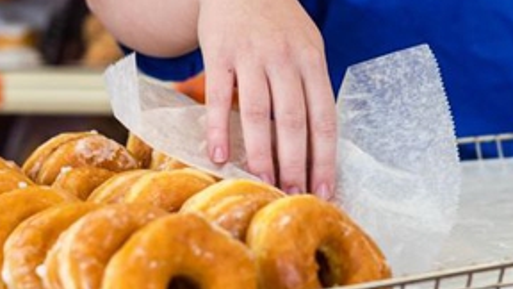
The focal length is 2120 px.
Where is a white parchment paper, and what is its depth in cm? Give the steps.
Location: (369, 145)
Edges: (109, 95), (458, 173)
Apparent size = √((458 − 109)² + (173 − 95)²) = 358 px
Real size ≈ 22.2 cm
Distance from the camera = focal length × real size ÷ apparent size = 2120 × 22.2 ÷ 358 = 131.5 cm
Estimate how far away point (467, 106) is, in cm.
169.0
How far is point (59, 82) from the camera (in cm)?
259.2
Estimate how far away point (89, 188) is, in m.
1.246
